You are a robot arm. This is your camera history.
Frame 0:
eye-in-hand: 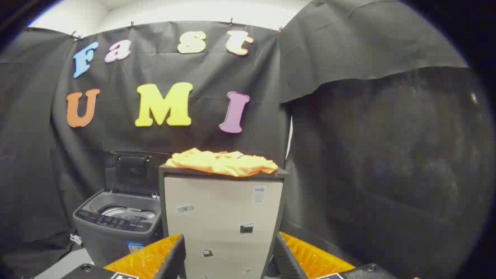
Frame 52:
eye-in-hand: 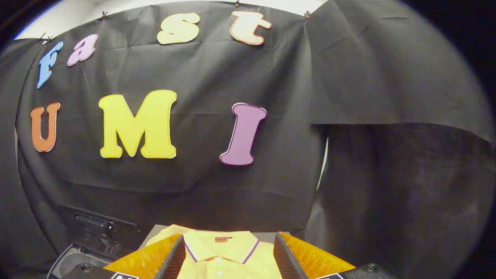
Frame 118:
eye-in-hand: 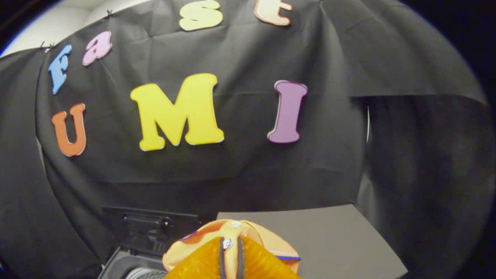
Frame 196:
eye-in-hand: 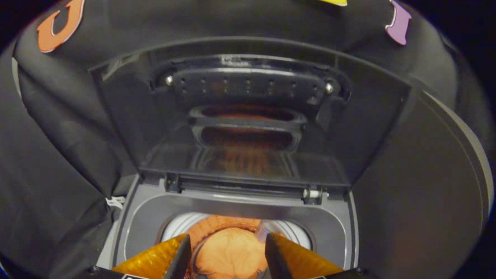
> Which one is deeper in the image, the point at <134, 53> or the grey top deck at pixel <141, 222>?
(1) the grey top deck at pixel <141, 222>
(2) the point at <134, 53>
1
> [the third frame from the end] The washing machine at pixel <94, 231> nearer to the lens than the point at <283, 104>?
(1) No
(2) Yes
2
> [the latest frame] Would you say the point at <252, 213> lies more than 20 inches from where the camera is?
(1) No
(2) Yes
1
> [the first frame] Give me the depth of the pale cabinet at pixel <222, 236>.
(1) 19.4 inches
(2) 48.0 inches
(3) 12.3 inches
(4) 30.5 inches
1
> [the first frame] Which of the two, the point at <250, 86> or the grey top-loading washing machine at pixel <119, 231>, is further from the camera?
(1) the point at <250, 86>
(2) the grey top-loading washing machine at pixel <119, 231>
1
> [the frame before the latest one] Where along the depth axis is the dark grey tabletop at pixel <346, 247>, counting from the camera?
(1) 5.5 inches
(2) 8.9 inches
2
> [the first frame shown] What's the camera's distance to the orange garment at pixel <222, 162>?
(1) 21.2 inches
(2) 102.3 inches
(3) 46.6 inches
1
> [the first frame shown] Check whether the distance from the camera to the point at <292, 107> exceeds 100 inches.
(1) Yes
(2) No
2
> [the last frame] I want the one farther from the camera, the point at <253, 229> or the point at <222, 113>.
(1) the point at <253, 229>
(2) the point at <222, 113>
1
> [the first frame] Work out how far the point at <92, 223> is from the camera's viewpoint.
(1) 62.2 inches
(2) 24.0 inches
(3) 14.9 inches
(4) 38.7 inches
3
